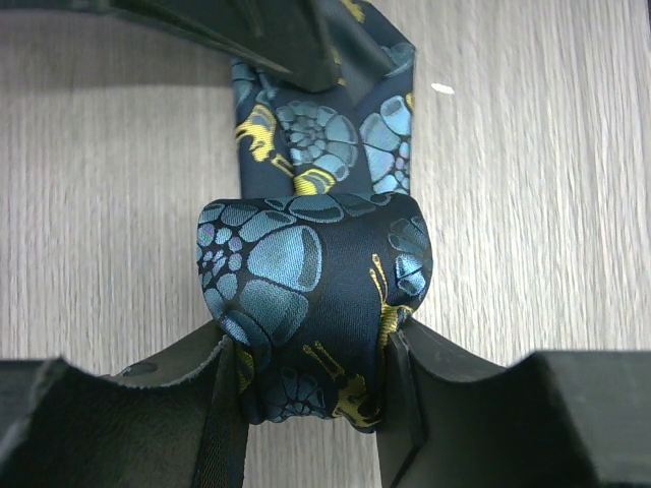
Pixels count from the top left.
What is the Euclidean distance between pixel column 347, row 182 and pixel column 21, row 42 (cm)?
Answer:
I get 15.1 cm.
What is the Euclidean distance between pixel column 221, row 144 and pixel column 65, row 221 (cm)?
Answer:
I get 7.1 cm.
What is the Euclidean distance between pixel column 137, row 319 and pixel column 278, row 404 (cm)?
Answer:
I get 9.0 cm.
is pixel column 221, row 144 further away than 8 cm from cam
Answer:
Yes
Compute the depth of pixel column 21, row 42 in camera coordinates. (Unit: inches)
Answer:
The depth is 6.6 in.
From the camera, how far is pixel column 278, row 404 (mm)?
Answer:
101 mm, roughly.
